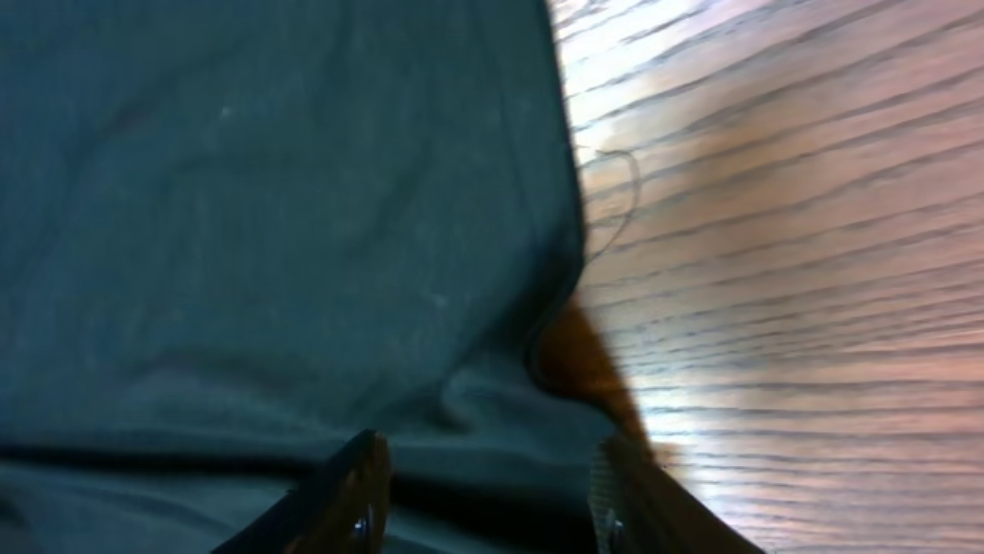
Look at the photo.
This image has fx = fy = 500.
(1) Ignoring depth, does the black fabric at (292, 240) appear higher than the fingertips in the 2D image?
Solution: yes
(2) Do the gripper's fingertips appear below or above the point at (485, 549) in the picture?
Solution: above
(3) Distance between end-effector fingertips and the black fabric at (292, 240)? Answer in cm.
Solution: 14.1 cm
